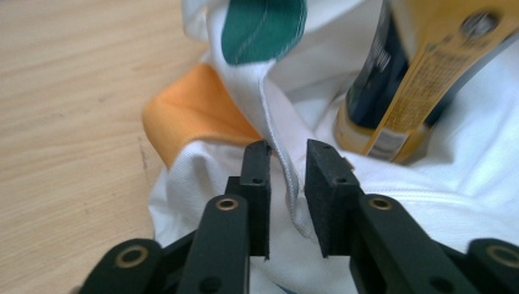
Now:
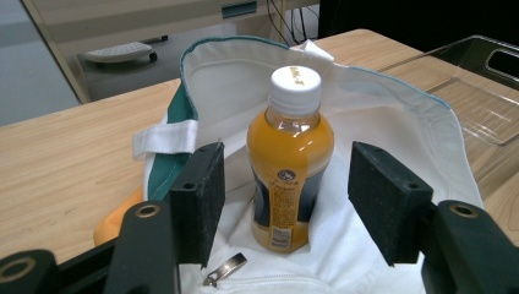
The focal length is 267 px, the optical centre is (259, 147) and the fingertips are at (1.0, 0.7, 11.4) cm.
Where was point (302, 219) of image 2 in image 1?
[428, 121]
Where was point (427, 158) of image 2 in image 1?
out of view
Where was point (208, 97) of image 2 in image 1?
out of view
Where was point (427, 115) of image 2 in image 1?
out of view
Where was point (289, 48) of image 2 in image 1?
out of view
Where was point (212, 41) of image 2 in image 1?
out of view
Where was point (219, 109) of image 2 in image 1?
out of view
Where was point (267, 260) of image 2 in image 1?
[386, 170]
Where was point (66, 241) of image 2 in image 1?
[105, 133]
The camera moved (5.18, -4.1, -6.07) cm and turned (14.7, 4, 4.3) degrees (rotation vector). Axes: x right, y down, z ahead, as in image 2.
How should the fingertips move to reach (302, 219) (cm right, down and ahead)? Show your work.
In image 1: (428, 121)
Lens distortion: small
Without the rotation = (428, 121) rotated by (-14.7, -4, -4.3) degrees = (403, 178)
Shift in x = 403 - 302 = 101 px
Pixels from centre = 403 - 259 = 144 px
Depth = (focal length · move right - pixels from centre · move ahead) / shift = (267 · 5.18 - 144 · (-6.07)) / 101 = (1383.06 - (-874.08)) / 101 = 2257.14 / 101 = 22.3 cm
Right of the camera = (x - centre x) · depth / focal length = (302 - 259) · 22.3 / 267 = 3.6 cm
Down from the camera = (y - centre y) · depth / focal length = (219 - 147) · 22.3 / 267 = 6.0 cm
Offset = (right, down, depth) - fingertips = (3.6, 6.0, 22.3) - (1.0, 0.7, 11.4) = (2.6, 5.3, 10.9) cm
If I closed now, would that point be between the fingertips? no
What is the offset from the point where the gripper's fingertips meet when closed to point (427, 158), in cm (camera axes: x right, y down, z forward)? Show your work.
In image 1: out of view, so can't triangulate
Depth ≈ 25.1 cm
Right of the camera ≈ 16.0 cm
Down from the camera ≈ 1.1 cm
Offset = (right, down, depth) - fingertips = (16.0, 1.1, 25.1) - (1.0, 0.7, 11.4) = (15.0, 0.4, 13.7) cm
If I closed now, would that point be between the fingertips? no
